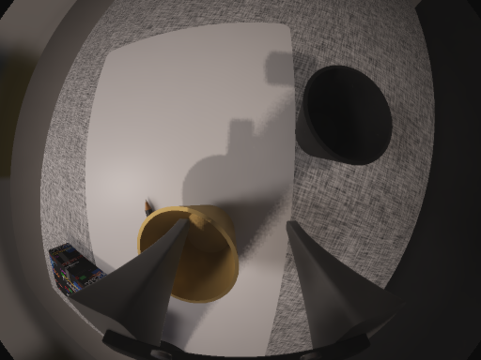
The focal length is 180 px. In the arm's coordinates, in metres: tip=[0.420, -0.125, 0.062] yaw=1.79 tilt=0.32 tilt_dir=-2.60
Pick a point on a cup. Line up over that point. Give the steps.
Cup: at (198, 251)
Going straight down, the gripper lands at: (246, 202)
Error right in the image ≈ -0.051 m
Error up in the image ≈ -0.057 m
Image right, in the arm's axes = (cos(yaw), sin(yaw)) = (cos(1.79), sin(1.79)) = (-0.217, 0.976)
Image up, in the arm's axes = (-sin(yaw), cos(yaw)) = (-0.976, -0.217)
Move = error right × image right + error up × image up = -0.051 × (-0.217, 0.976) + (-0.057) × (-0.976, -0.217) = (0.067, -0.037) m
New position = tip + move = (0.420, -0.125) + (0.067, -0.037) = (0.487, -0.162) m
Length of the move = √(0.067² + (-0.037)²) = 0.077 m
Lined up already (within 0.02 m)? 0.077 ≥ 0.02, so no
